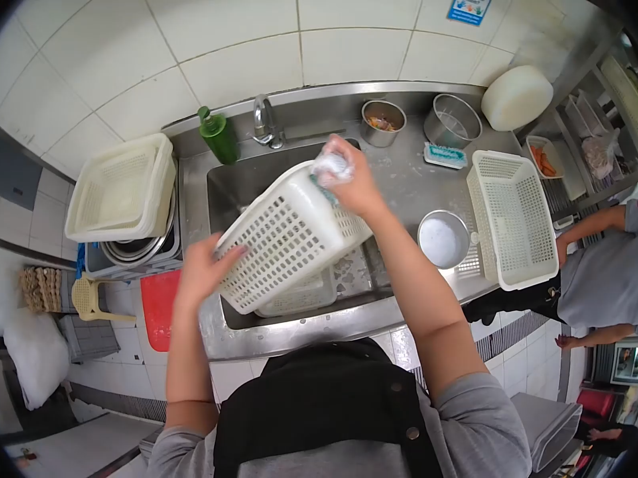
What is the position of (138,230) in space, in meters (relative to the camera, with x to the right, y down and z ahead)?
(-0.429, -0.019, 0.468)

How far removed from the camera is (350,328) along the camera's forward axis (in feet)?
2.08

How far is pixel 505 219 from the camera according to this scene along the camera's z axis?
68.8 cm

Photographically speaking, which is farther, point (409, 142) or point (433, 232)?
point (409, 142)

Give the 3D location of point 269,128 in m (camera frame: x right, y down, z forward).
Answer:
(-0.146, -0.326, 0.661)

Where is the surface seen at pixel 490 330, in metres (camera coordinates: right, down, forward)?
(1.235, 0.661, 1.364)

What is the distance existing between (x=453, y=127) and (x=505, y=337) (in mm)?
1705

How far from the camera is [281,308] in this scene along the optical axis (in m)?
0.91

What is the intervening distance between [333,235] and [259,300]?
0.18 meters

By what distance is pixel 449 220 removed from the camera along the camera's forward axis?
0.63 m

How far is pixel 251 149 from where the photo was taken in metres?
0.73

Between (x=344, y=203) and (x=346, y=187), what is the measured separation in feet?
0.08

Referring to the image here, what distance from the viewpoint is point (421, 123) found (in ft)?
2.64

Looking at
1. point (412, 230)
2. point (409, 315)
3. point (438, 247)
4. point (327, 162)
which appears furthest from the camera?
point (412, 230)

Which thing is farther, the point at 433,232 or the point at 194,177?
the point at 194,177

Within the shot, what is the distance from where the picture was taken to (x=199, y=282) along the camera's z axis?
0.34 metres

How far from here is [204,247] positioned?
35.9cm

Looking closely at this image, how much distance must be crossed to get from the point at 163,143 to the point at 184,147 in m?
0.21

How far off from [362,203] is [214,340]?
0.56m

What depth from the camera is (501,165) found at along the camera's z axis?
65.5 centimetres

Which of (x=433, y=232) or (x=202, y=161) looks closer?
(x=433, y=232)

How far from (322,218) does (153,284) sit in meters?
0.97

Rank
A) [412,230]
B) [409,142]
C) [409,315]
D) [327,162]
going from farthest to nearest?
[409,142]
[412,230]
[409,315]
[327,162]
